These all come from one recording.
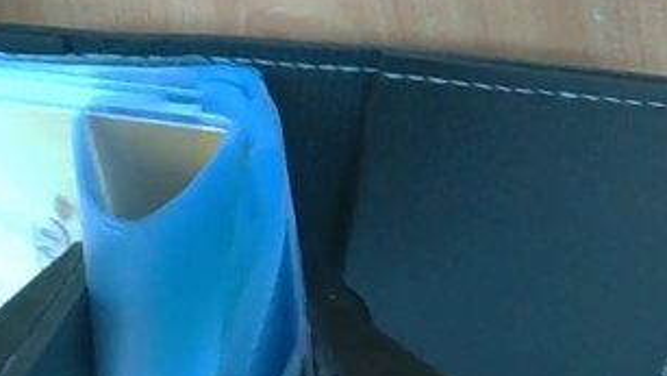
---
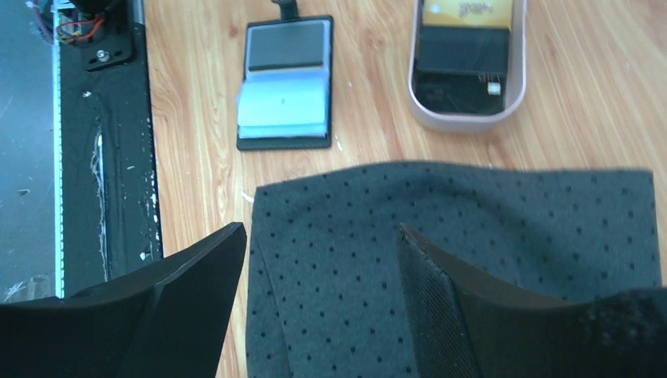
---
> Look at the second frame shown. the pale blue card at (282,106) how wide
about 10 cm
